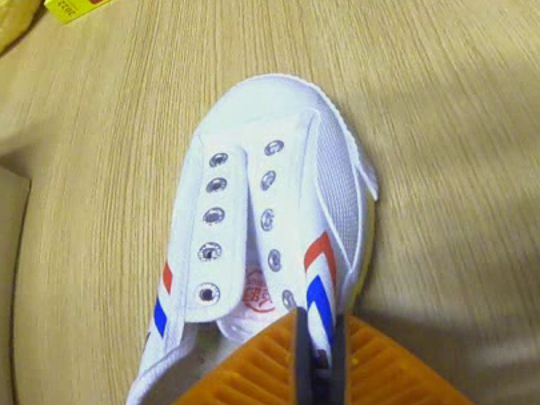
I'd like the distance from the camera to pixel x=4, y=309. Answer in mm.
Along the camera's viewing axis, pixel x=4, y=309 is 268 mm out.
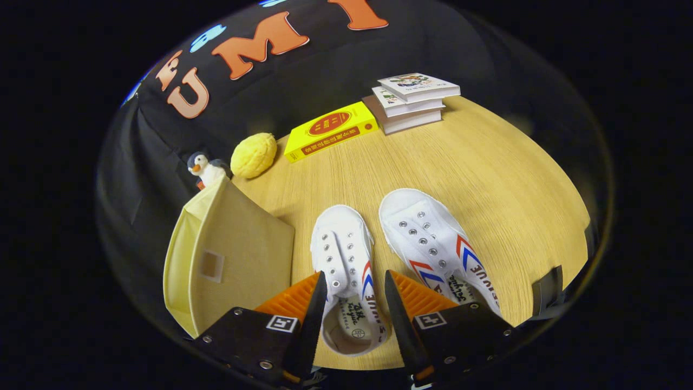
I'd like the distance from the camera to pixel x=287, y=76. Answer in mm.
Along the camera's viewing axis, pixel x=287, y=76 is 483 mm out.
